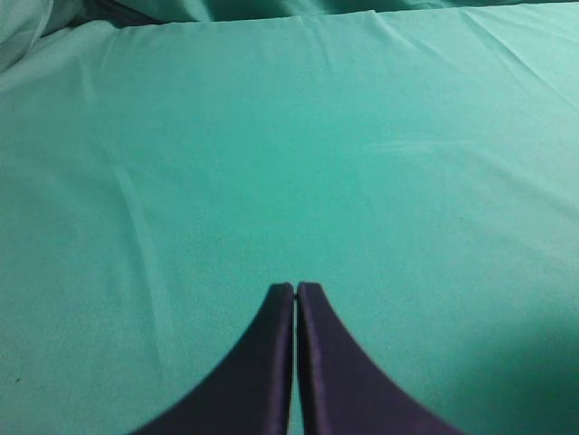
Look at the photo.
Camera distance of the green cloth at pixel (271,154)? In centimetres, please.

38.6

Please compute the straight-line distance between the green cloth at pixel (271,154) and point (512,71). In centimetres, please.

29.1

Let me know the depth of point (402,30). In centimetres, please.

55.6

